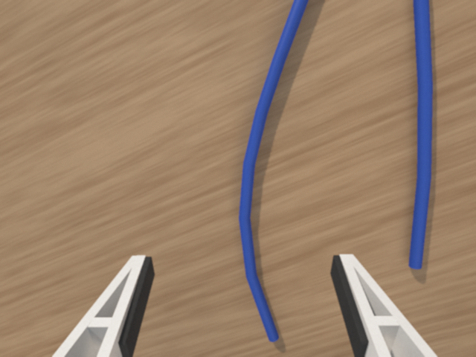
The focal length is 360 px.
Is the gripper more to the left than the spot at 328,157 is?
Yes.

Is the gripper more to the left than the spot at 13,236 is?
No.

Is the gripper more to the left than the spot at 113,38 is?
No.

Along the line the hand is pointing, how far ahead of the fingertips does the spot at 113,38 lie in centimeters? No need to be exact.
Close to 7 cm.

